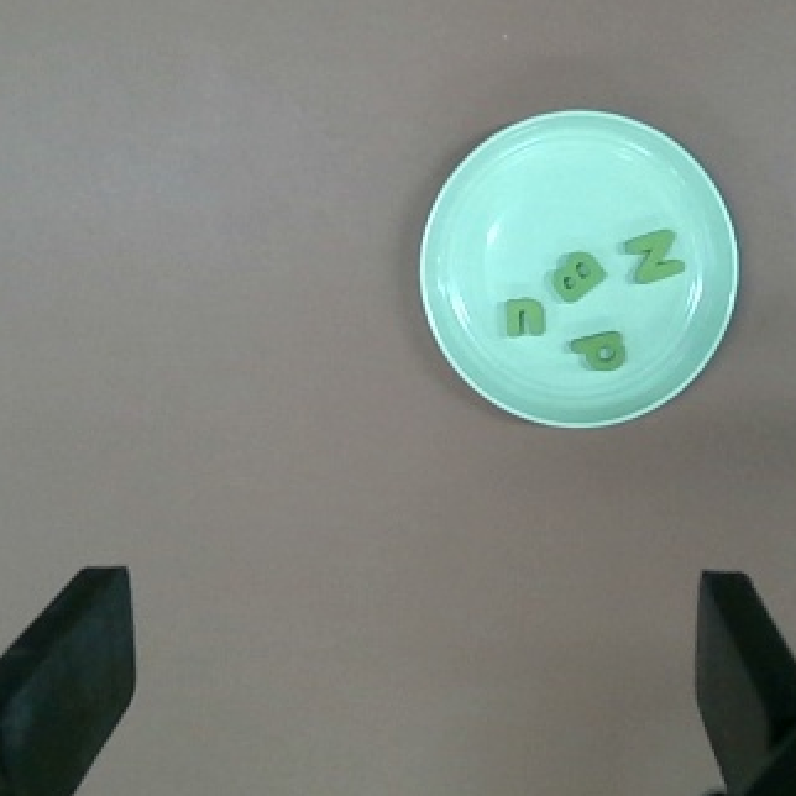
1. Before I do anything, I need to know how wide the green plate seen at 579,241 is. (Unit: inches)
That'd be about 7.9 in.
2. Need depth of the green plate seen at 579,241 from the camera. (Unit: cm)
Approximately 62.3 cm.
